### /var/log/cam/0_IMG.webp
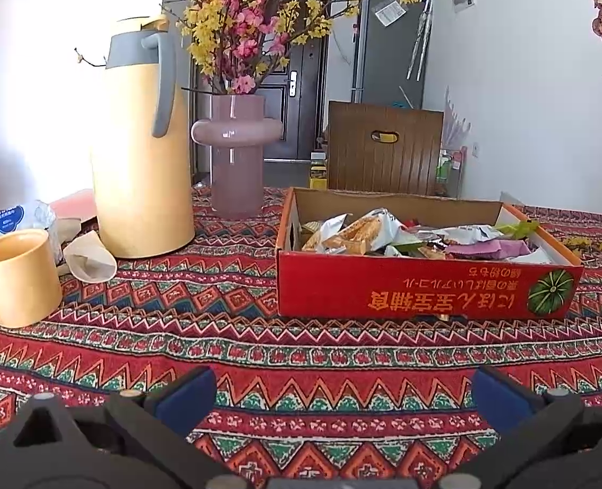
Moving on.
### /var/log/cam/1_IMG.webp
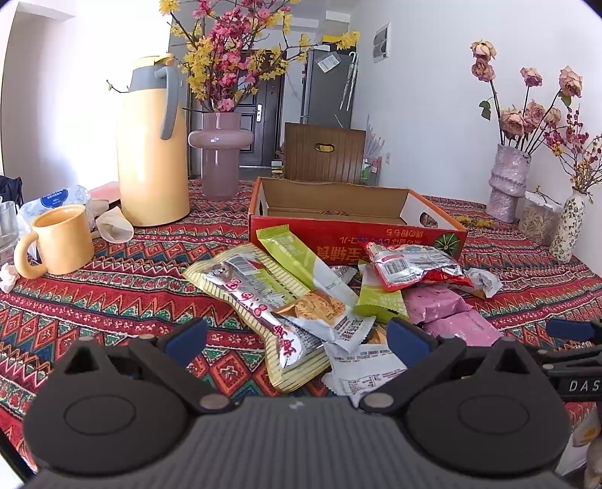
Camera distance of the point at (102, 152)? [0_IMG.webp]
Roughly 450 mm.
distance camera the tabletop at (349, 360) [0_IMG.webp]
Roughly 326 mm.
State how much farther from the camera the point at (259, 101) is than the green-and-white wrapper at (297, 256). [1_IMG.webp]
Roughly 4025 mm.
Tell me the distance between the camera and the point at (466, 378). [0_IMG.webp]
Roughly 297 mm.
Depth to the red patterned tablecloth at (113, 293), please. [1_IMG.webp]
Roughly 285 mm.
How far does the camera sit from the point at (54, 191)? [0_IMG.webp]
Roughly 2945 mm.
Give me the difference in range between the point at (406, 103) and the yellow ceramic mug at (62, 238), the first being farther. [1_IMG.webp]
Roughly 1353 mm.
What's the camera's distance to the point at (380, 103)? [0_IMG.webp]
Roughly 3074 mm.
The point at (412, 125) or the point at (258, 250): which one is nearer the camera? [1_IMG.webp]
The point at (258, 250).
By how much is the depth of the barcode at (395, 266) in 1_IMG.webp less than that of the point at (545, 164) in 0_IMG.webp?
975 mm.
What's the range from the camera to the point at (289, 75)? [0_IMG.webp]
Roughly 4600 mm.
